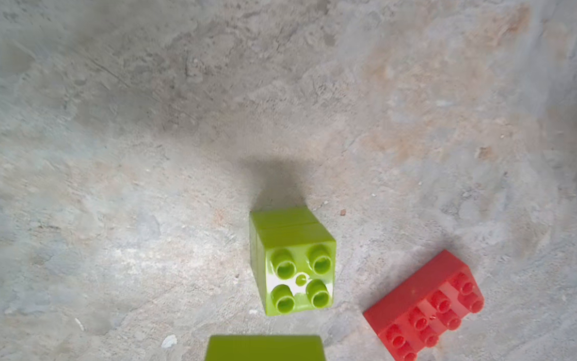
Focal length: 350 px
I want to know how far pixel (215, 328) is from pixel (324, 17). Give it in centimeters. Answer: Straight line: 15.7 centimeters.
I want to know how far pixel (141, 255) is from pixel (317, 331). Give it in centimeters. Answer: Straight line: 11.2 centimeters.
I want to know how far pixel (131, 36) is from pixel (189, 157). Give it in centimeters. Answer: Straight line: 5.1 centimeters.
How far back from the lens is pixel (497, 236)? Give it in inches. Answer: Depth: 8.8 inches.
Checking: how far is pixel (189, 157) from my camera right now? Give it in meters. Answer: Depth: 0.157 meters.
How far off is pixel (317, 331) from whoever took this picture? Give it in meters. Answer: 0.208 meters or so.
